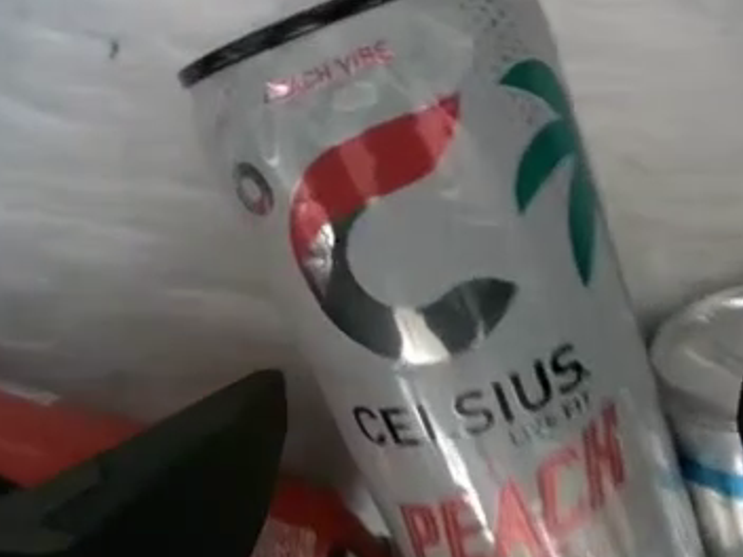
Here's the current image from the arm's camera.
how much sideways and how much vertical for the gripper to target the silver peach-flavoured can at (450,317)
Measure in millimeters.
9 mm to the left and 20 mm up
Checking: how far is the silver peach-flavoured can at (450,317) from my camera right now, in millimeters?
About 89 mm
